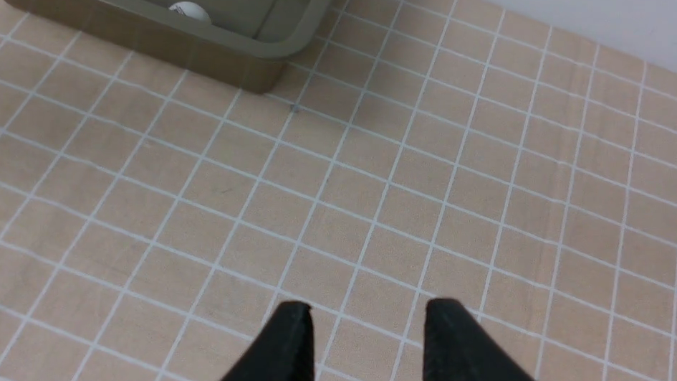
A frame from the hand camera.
> Tell me the distance between the camera and the spot at column 391, row 326. Answer in cm.
46.6 cm
> i need the depth for the spot at column 180, row 86
Answer in cm.
54.3 cm
> the depth at the spot at column 342, row 247 (cm)?
49.0 cm
> Quick one: depth of the spot at column 243, row 87 (cm)?
54.5 cm
